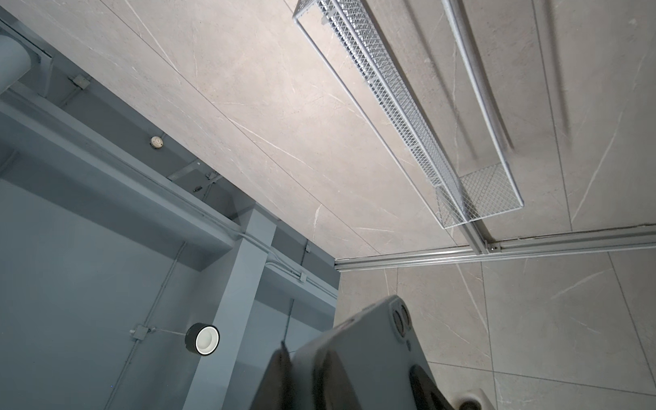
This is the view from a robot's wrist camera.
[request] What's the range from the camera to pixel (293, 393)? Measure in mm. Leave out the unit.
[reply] 80
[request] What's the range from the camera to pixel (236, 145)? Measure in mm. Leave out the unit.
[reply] 643
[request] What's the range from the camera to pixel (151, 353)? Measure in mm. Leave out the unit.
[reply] 2119
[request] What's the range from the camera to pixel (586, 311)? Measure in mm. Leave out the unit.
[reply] 644
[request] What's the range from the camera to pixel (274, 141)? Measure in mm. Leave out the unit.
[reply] 611
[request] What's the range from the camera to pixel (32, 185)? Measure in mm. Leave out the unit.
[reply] 1784
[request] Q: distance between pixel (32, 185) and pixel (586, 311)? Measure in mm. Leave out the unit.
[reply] 2940
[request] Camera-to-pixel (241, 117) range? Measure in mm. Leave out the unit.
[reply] 566
